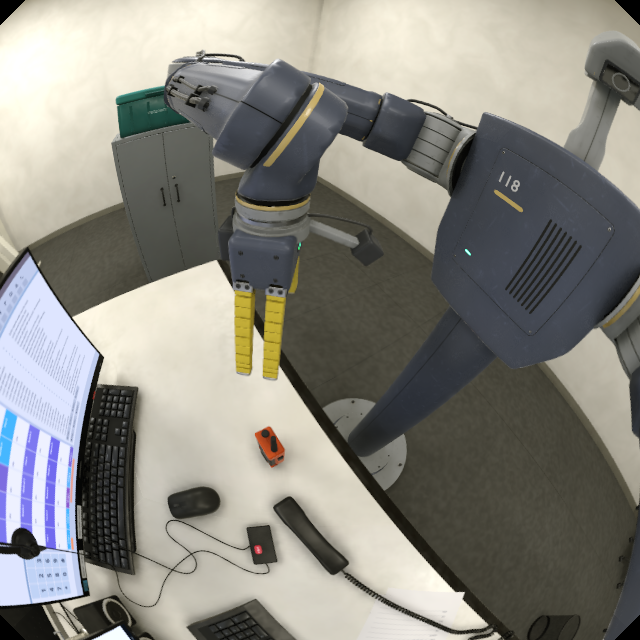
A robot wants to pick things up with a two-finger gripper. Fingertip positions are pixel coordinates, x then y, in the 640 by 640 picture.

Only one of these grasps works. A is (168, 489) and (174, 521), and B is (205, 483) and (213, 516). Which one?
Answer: B

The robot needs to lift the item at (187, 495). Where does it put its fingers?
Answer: [[188, 484], [199, 521]]

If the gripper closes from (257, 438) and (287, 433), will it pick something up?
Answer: Yes

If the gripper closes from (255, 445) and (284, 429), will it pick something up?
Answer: Yes

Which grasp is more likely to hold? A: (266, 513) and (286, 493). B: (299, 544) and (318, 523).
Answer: B

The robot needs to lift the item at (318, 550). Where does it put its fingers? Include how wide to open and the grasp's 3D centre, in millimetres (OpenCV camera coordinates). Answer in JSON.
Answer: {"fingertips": [[297, 544], [322, 528]], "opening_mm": 61, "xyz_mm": [-20, 429, 395]}

